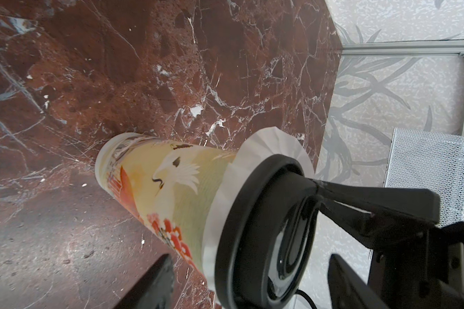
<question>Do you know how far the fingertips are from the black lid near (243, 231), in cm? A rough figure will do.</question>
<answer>2</answer>
